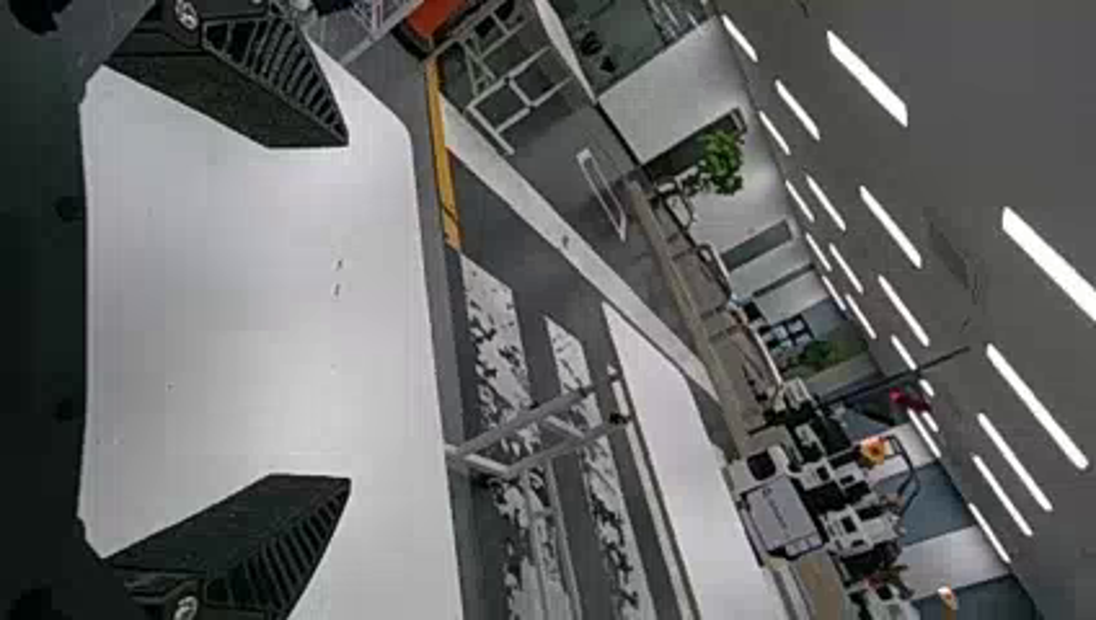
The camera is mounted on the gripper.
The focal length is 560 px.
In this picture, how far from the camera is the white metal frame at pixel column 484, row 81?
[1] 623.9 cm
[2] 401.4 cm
[2] 401.4 cm
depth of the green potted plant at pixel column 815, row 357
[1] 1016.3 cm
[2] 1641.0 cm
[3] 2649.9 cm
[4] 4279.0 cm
[1] 1016.3 cm
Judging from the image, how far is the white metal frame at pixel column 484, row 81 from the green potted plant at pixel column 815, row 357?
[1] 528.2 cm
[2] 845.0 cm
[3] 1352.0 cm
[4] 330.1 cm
[2] 845.0 cm
